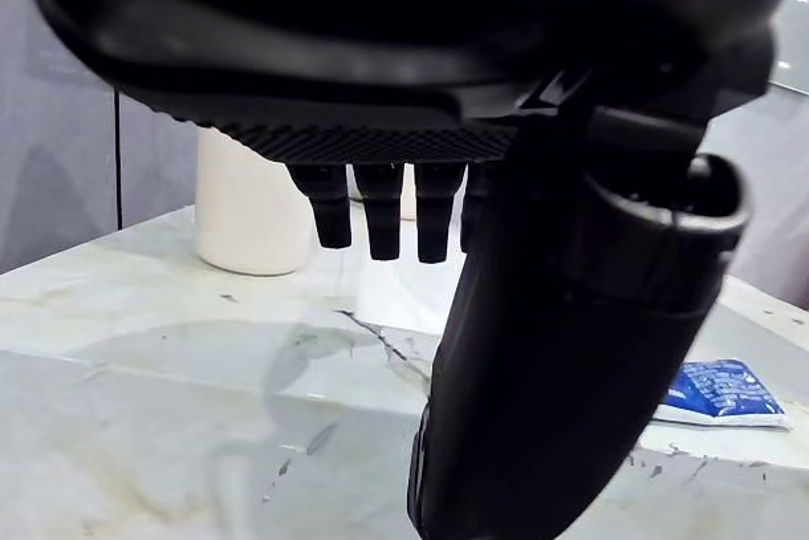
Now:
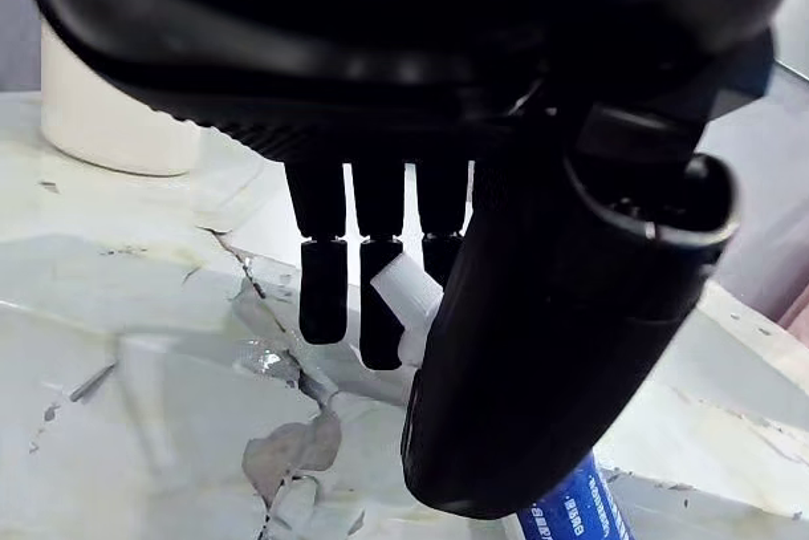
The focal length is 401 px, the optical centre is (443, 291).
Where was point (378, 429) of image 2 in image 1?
hidden
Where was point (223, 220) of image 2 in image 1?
[345, 302]
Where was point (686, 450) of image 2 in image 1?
[755, 436]
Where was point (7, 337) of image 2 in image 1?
[262, 415]
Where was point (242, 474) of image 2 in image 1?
hidden
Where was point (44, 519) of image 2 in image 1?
out of view
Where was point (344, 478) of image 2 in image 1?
hidden
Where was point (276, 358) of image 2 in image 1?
hidden
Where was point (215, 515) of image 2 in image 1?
[398, 534]
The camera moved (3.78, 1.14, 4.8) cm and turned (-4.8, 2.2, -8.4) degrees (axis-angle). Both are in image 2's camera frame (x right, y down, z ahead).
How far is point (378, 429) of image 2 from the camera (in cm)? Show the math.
Same point in image 1: hidden, so can't triangulate
Depth by eye ≈ 12.8 cm
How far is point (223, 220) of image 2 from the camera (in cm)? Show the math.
Same point in image 1: (345, 302)
Lens distortion: small
With the camera's turn undone = (345, 302) rotated by (4.8, -2.2, 8.4) degrees = (330, 253)
Disparity in x = 330 - 223 = 107 px
Pixels from centre = 330 - 443 = -113 px
Depth = (focal length · move right - pixels from centre · move ahead) / disparity = (401 · 3.78 - (-113) · 4.8) / 107 = (1515.78 - (-542.4)) / 107 = 2058.18 / 107 = 19.2 cm
